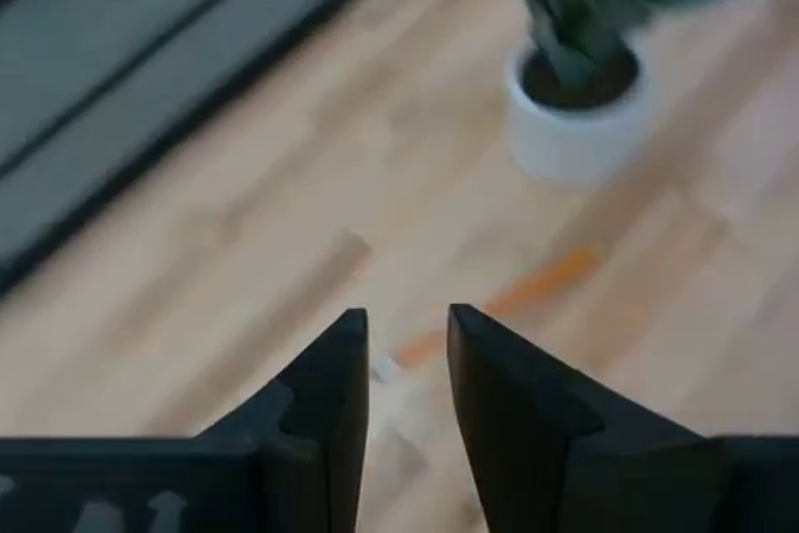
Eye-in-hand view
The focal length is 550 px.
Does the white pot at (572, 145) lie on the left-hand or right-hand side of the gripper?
Right.

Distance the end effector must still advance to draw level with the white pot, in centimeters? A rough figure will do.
28 cm.

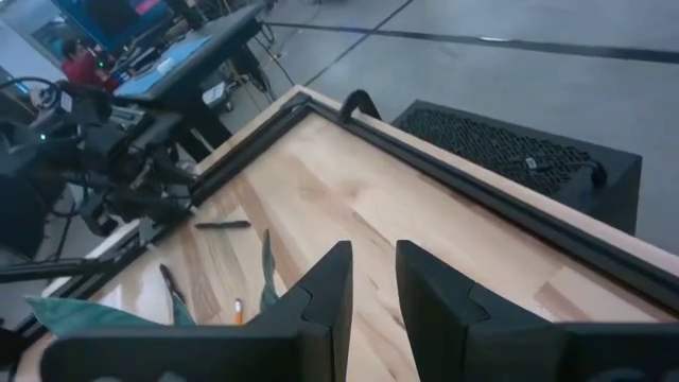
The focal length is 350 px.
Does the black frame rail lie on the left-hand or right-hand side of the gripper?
Right.

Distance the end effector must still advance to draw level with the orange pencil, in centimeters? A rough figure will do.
28 cm.

